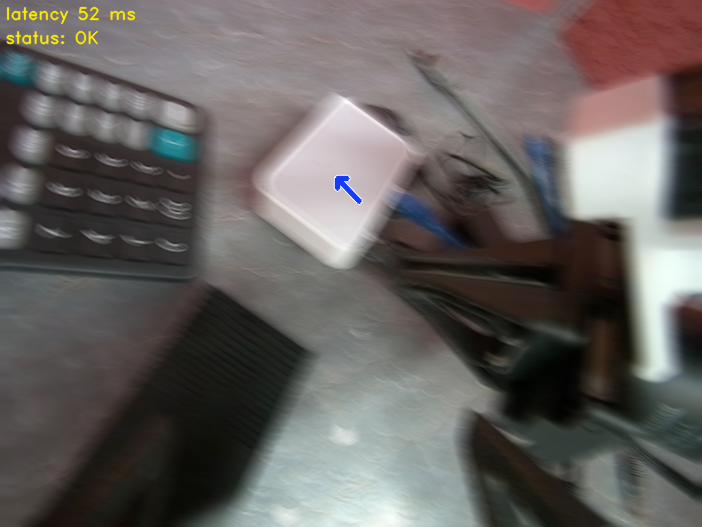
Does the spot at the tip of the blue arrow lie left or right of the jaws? right
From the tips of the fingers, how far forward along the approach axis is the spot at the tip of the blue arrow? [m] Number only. 0.126
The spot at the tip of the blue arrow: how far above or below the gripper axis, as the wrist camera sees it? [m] up: 0.048
